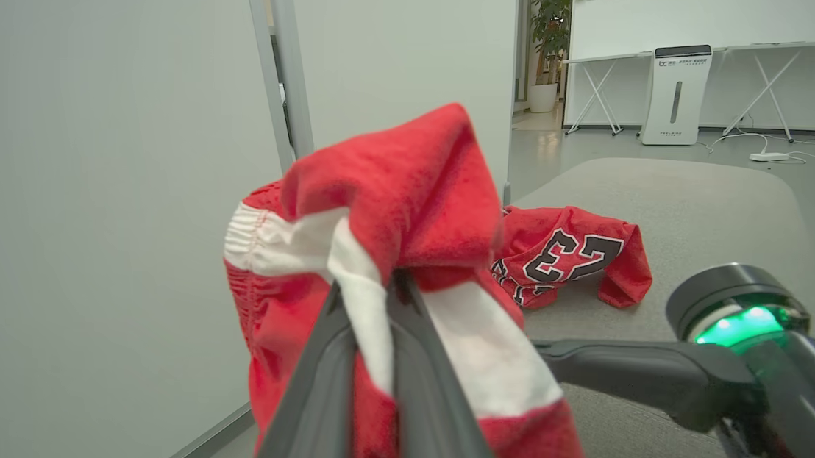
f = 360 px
Q1. If the camera had to dodge the grey cushion at <713, 213>, which way should it dodge, left or right? Format: JSON
A1. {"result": "left"}

Q2. If the camera pans left, does the white appliance at <681, 62> leave the frame later or earlier than whatever is at the centre right now? Format: JSON
A2. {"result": "earlier"}

